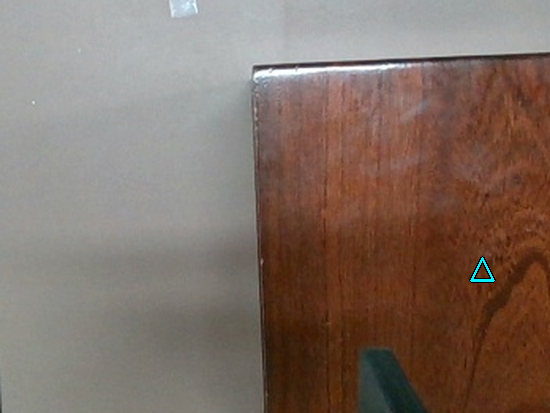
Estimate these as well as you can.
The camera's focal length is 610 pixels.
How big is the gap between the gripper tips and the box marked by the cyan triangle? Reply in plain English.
Estimated at 243 millimeters.
